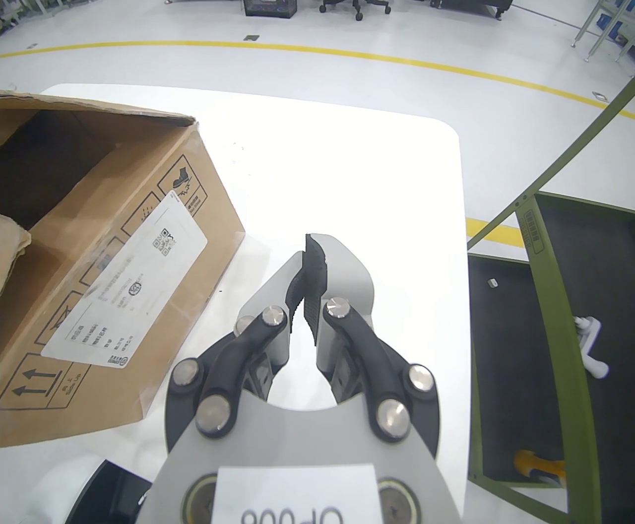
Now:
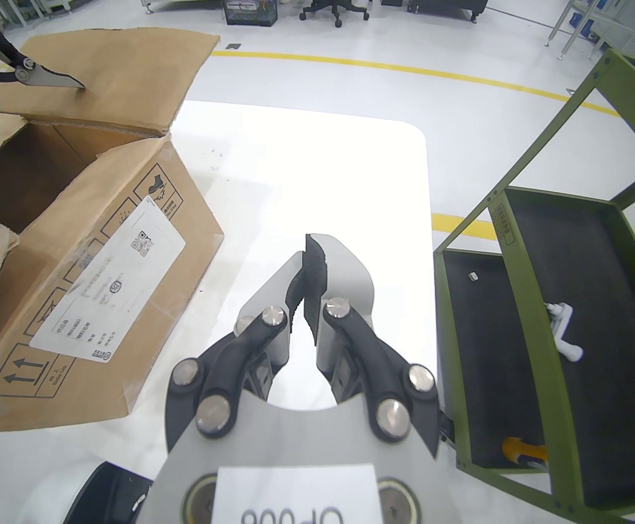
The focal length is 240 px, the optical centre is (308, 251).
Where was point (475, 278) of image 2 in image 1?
[495, 284]
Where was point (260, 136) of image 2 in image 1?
[283, 129]
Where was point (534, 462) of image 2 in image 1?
[547, 477]
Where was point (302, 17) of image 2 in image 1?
[322, 9]
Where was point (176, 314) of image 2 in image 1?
[195, 315]
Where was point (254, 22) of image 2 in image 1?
[273, 13]
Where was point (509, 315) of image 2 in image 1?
[528, 325]
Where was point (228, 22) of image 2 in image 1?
[247, 13]
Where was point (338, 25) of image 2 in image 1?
[359, 18]
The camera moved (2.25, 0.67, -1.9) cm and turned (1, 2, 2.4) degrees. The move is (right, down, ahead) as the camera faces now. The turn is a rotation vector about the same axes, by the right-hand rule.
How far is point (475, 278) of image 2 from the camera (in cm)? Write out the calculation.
Match in image 1: (495, 284)
Lens distortion: too large to triangulate
Depth by eye ≈ 84.3 cm
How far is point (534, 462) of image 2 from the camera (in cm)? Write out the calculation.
Match in image 1: (547, 477)
Lens distortion: too large to triangulate
Depth by eye ≈ 49.2 cm
